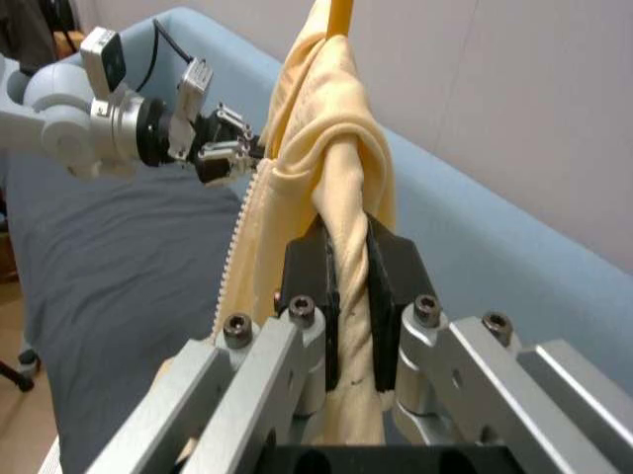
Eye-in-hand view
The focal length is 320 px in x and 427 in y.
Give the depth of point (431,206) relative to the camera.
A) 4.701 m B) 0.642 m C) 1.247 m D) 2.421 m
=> B
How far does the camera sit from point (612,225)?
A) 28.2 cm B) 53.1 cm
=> B
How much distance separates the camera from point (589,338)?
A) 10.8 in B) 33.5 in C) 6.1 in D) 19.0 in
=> D
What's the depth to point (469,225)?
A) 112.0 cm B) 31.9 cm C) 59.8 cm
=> C
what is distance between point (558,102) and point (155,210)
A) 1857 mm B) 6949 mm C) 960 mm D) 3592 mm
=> C
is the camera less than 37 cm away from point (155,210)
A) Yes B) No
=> B
